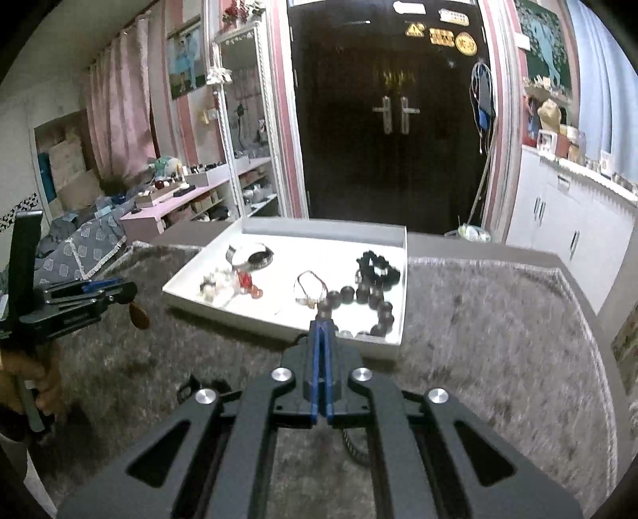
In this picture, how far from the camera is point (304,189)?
1.94 meters

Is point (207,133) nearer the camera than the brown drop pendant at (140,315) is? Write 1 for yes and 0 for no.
0

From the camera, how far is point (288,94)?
1.46 meters

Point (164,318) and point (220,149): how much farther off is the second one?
1.30 meters

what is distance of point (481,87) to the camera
1.08 meters

